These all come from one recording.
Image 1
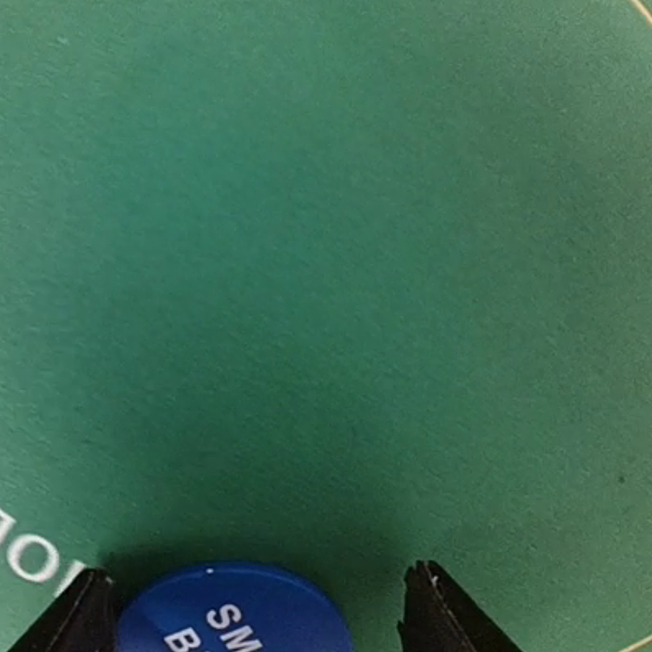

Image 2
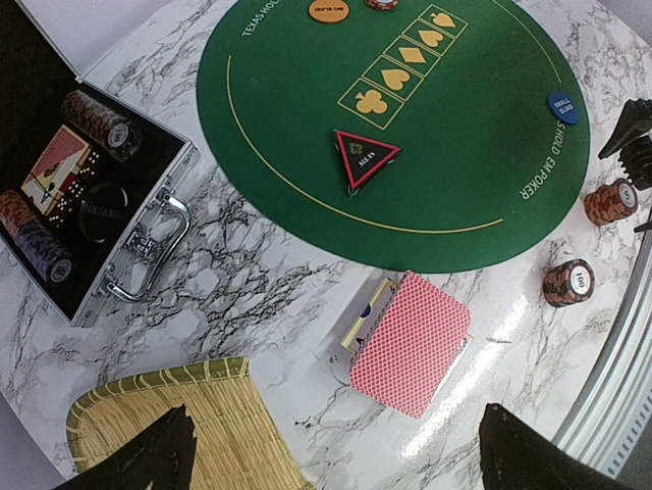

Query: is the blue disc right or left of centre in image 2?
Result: right
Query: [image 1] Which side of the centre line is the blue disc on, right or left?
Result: left
